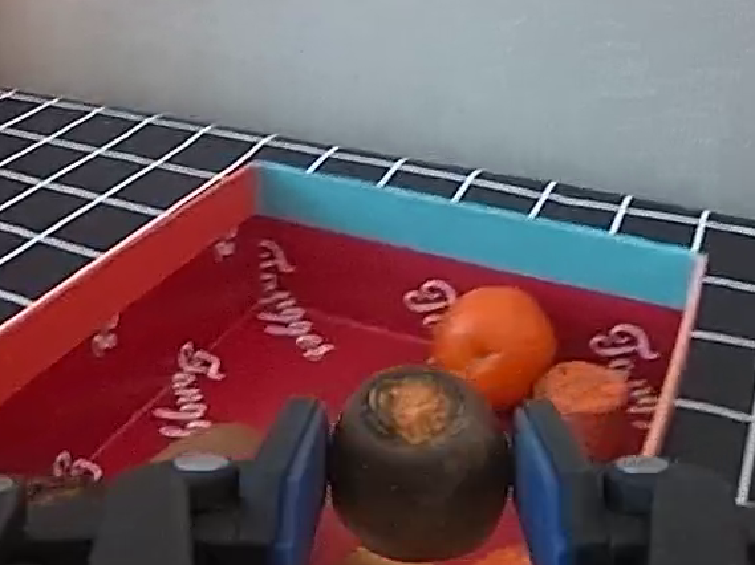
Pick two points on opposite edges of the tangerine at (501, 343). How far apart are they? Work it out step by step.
Physical size: about 3.7 cm
Edges: (450, 306), (543, 374)
Size in the image = sqrt((543 - 450)^2 + (374 - 306)^2) = 115 px
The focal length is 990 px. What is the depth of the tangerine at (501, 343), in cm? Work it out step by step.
Depth = focal length * physical size / size in the image = 990 * 3.7 / 115 = 31.9 cm
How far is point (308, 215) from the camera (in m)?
0.363
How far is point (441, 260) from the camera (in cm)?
34.8
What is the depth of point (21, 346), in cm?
25.7
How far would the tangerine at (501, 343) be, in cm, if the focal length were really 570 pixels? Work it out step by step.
Depth = focal length * physical size / size in the image = 570 * 3.7 / 115 = 18.3 cm
